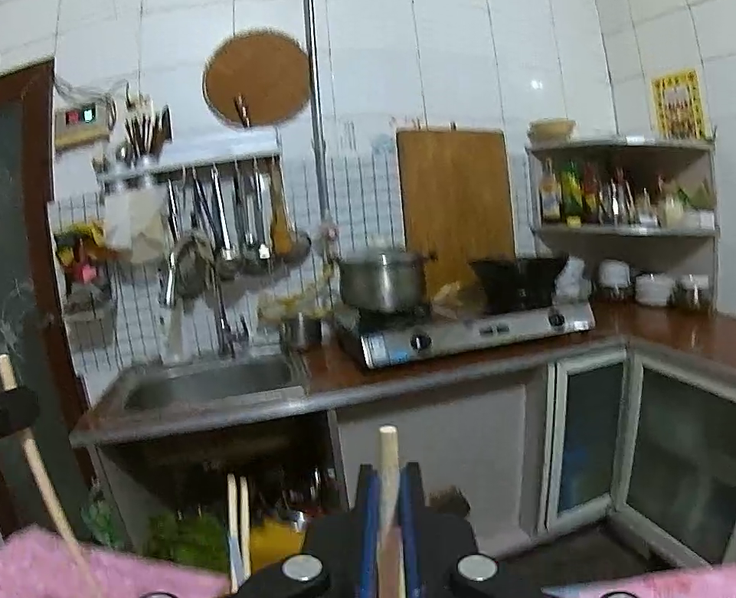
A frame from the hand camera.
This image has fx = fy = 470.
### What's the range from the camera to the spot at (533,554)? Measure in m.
1.3 meters.

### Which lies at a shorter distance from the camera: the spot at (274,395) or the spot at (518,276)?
The spot at (274,395).

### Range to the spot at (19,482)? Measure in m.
1.4 meters.

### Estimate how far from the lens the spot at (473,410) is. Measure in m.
1.2 meters.

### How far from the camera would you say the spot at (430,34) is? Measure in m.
1.6 meters.

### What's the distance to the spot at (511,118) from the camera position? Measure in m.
1.7 meters.

